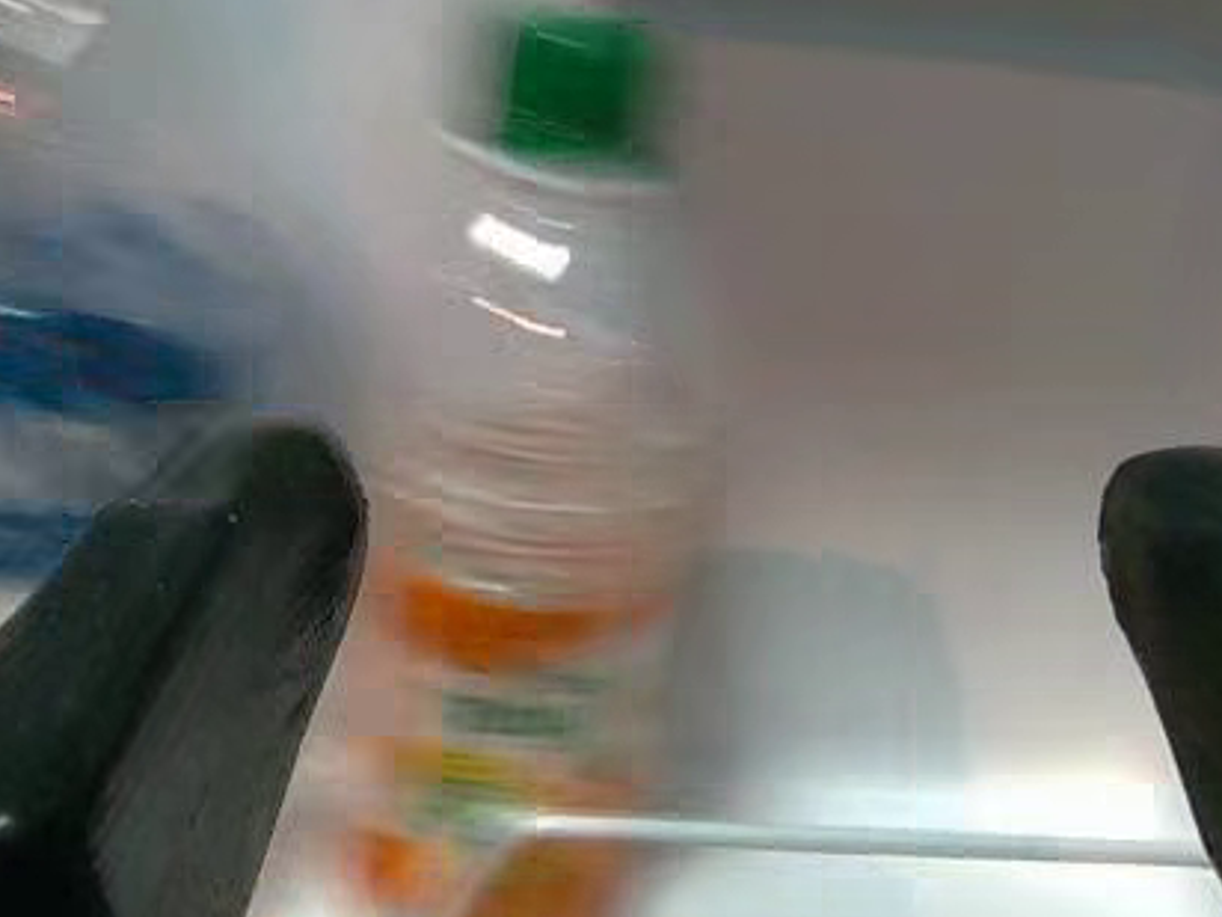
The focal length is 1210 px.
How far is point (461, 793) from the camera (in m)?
0.232
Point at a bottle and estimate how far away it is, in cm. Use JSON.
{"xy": [544, 491], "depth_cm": 20.3}
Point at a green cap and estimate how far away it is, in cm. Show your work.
Location: (576, 66)
Edges: (504, 85), (649, 90)
Size in the image = sqrt((649 - 504)^2 + (90 - 85)^2) = 145 px
True size ≈ 2.3 cm
Distance from the camera = focal length * true size / size in the image = 1210 * 2.3 / 145 = 19.2 cm
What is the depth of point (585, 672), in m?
0.218
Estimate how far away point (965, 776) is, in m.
0.283
